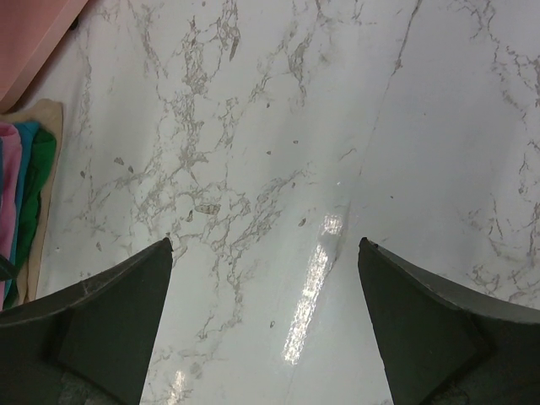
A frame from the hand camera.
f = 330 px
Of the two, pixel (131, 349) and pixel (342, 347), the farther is pixel (342, 347).
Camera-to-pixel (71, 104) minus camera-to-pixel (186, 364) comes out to 10.6 cm.
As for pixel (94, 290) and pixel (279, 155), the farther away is pixel (279, 155).
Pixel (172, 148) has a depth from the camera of 30.1 cm.
